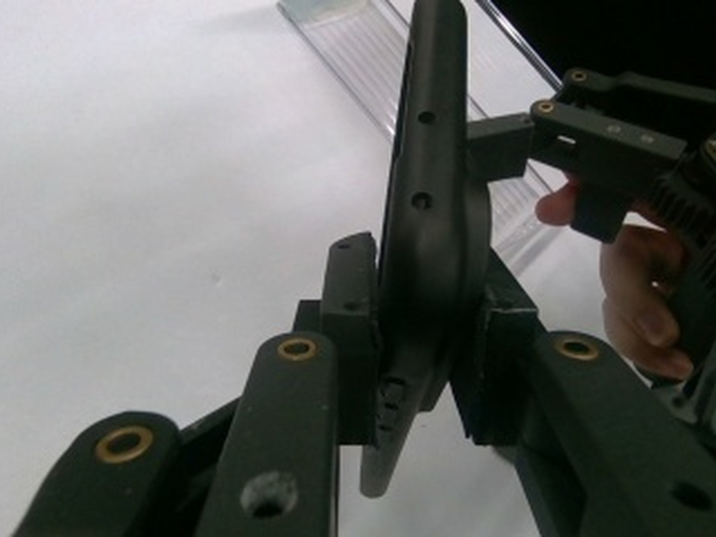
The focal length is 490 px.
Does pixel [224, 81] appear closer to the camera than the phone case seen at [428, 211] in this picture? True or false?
False

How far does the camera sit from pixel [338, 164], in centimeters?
Approx. 32.4 cm

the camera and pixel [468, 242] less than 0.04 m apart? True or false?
False

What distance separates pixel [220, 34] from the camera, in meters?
Approx. 0.326 m

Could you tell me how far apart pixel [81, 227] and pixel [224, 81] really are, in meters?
Approx. 0.134 m

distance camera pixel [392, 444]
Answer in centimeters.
Approx. 11.8 cm

